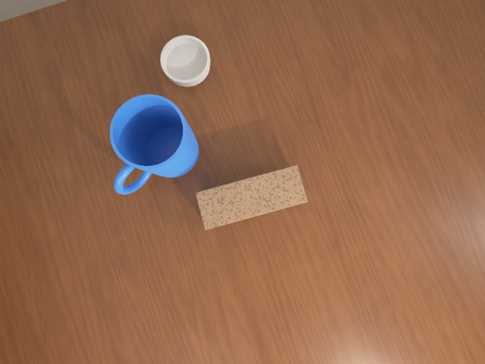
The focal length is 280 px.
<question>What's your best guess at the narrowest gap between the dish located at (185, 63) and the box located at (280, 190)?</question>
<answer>About 152 millimetres</answer>
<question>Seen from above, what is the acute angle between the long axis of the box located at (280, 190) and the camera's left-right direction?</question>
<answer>About 15 degrees</answer>
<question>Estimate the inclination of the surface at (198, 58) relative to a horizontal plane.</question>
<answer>About 0 degrees</answer>
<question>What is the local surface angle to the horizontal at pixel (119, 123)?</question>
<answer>About 90 degrees</answer>
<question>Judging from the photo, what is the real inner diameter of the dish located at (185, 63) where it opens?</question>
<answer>About 62 millimetres</answer>
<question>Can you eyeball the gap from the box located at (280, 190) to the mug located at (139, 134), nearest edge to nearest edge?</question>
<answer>About 34 millimetres</answer>
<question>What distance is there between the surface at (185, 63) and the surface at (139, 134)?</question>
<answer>About 127 millimetres</answer>
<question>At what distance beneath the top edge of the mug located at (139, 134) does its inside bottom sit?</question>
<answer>About 99 millimetres</answer>
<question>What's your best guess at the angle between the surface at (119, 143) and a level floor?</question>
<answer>About 90 degrees</answer>
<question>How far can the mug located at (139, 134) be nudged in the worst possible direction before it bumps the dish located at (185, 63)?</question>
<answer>About 55 millimetres</answer>
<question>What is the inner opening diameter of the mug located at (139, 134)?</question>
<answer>About 74 millimetres</answer>
